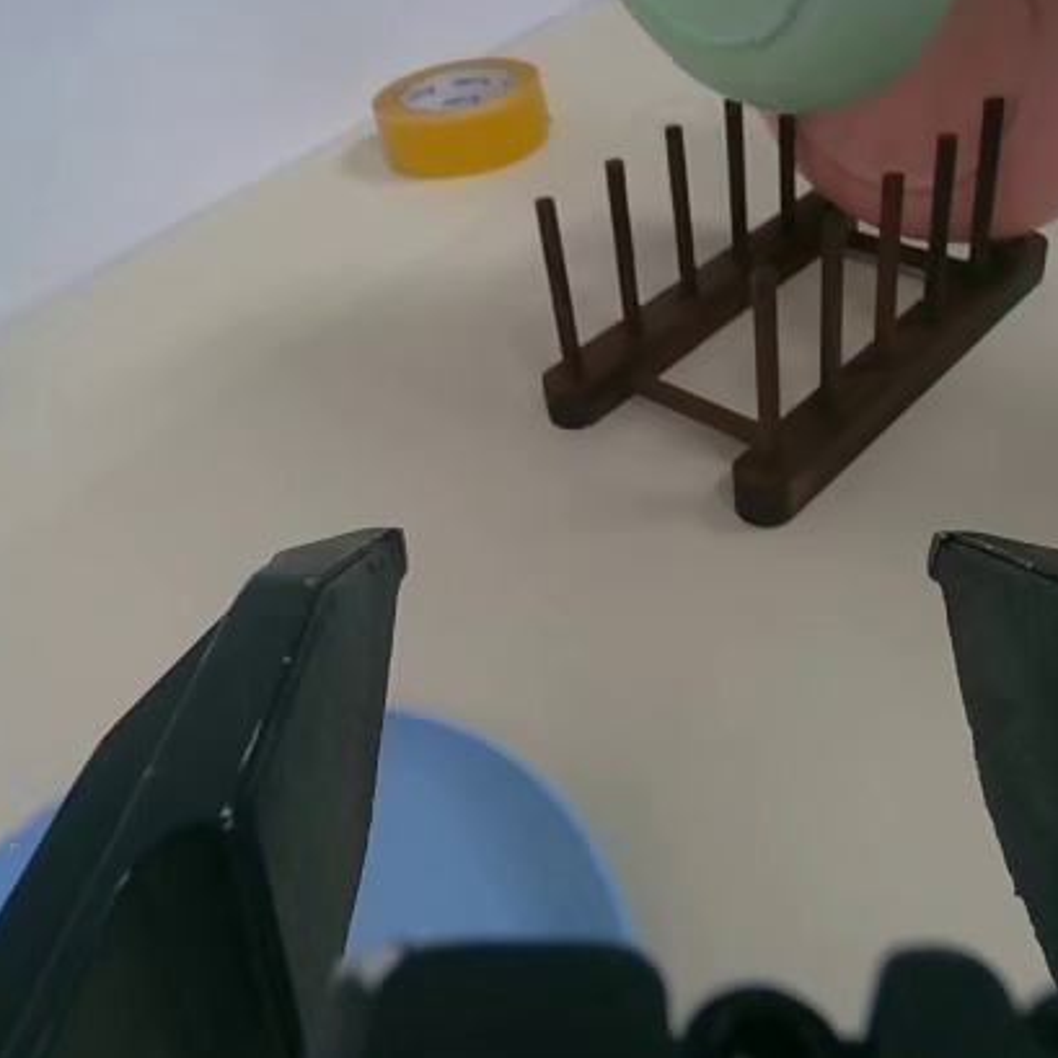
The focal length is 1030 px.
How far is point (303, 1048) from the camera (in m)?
0.07
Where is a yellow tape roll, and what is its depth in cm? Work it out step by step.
Pixel: (456, 115)
Edge pixels: (378, 137), (545, 100)
Span in the image = sqrt((545 - 378)^2 + (137 - 100)^2) = 171 px
Real span ≈ 10.3 cm
Distance from the camera = focal length * real span / span in the image = 1030 * 10.3 / 171 = 62.0 cm
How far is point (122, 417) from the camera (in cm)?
46.3
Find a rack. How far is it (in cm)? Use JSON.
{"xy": [831, 329], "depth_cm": 34.6}
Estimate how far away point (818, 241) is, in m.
0.47
